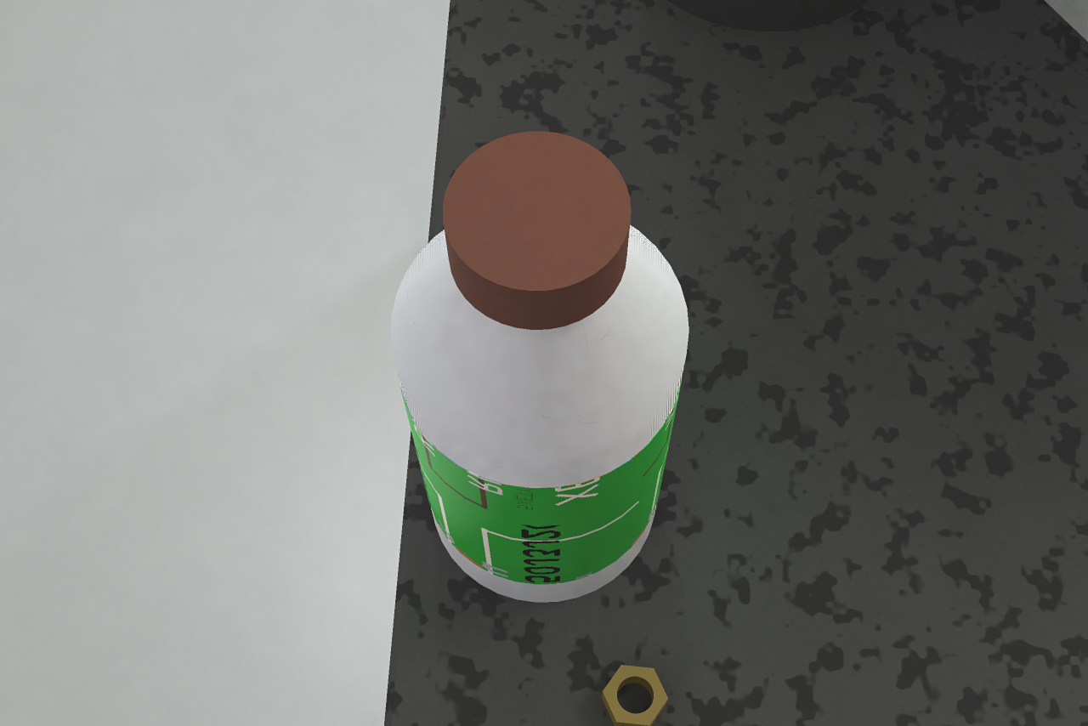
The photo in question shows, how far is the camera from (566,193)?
0.693 ft

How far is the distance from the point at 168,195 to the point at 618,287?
1186 mm

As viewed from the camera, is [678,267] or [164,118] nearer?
[678,267]

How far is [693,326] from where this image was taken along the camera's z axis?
13.61 inches

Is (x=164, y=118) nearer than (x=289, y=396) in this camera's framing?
No

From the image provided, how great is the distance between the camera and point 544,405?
22.6cm

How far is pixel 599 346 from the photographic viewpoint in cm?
22.3

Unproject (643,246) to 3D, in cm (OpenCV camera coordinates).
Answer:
(1.8, -2.1, 24.0)

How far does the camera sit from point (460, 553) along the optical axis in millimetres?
305

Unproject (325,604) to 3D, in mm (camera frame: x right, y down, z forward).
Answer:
(-190, 209, 1145)

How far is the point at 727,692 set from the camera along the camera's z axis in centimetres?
30.4

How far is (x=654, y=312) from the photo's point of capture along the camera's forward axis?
0.233 m

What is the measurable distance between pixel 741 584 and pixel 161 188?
1132 mm

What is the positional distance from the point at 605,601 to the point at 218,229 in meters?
1.072

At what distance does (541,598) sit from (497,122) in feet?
0.458

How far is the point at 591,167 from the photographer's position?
213 mm
